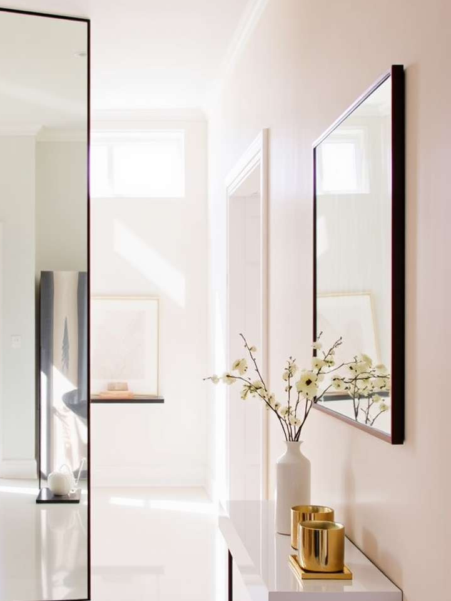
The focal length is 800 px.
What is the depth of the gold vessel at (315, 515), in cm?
236.9
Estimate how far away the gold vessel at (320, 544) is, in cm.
213.1
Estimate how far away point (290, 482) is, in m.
2.635
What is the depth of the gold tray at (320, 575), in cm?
211.1
